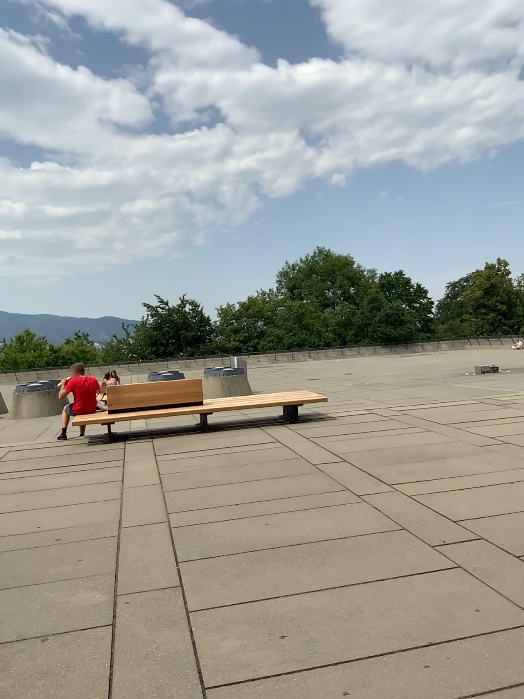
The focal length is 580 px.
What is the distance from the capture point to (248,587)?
3447 mm

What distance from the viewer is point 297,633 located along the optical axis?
2900 mm

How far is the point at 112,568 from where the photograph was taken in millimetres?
3865

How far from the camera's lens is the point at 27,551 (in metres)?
4.22

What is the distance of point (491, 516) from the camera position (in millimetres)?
4359

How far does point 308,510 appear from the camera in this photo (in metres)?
4.80

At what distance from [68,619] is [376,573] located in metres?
1.79

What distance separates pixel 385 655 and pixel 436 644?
264 mm

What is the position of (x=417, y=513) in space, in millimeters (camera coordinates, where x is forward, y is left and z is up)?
(4555, -1210, -1298)

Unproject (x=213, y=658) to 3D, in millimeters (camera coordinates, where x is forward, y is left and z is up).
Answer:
(2740, 236, -1463)

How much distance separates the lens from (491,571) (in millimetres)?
3459

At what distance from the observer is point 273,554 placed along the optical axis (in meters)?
3.93

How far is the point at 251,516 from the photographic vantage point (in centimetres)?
475

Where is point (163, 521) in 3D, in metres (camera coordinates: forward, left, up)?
(4.77, 0.82, -1.43)
